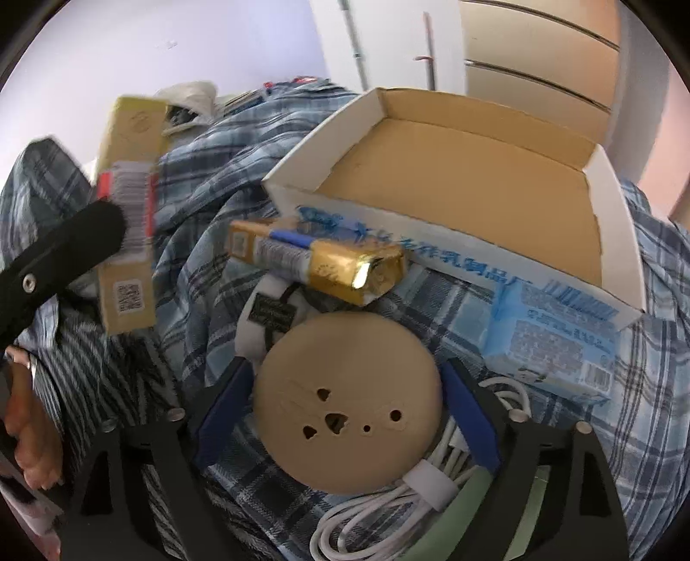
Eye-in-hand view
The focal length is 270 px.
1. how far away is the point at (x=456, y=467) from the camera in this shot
Roughly 8.0 centimetres.
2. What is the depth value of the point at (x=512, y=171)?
Roughly 17.2 centimetres.
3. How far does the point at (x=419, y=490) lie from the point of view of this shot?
Roughly 7.5 centimetres.
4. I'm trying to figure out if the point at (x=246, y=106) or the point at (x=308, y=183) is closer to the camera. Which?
The point at (x=308, y=183).
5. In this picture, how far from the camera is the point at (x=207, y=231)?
Roughly 16.5 centimetres.
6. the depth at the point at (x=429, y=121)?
Roughly 22.1 centimetres.
